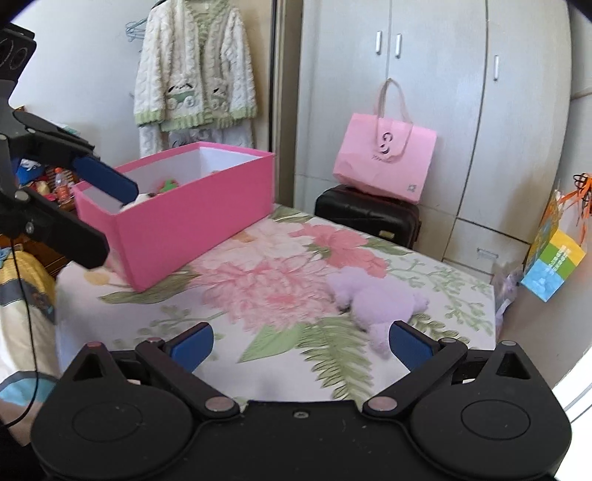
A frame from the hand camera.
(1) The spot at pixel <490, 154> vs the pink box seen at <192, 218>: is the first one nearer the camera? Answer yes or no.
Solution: no
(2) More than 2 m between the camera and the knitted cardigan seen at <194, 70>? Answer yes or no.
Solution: no
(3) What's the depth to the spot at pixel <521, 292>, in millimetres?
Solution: 779 mm
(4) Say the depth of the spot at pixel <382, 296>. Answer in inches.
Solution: 10.6 in
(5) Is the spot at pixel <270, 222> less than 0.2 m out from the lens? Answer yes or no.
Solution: no
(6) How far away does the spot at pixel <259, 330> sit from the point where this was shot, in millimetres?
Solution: 273 mm
